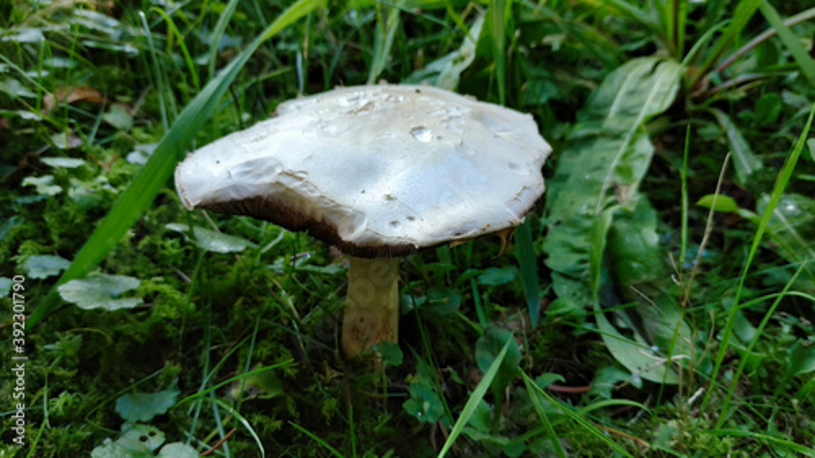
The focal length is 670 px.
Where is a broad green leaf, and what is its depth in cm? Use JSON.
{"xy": [602, 168], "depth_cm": 24.6}
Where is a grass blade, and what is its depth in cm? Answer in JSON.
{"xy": [528, 271], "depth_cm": 20.3}
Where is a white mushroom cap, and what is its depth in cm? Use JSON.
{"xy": [375, 170], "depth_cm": 16.3}
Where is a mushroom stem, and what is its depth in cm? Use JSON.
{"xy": [370, 303], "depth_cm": 20.1}
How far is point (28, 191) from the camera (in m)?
0.23
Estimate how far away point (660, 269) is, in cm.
22.3
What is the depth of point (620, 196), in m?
0.24
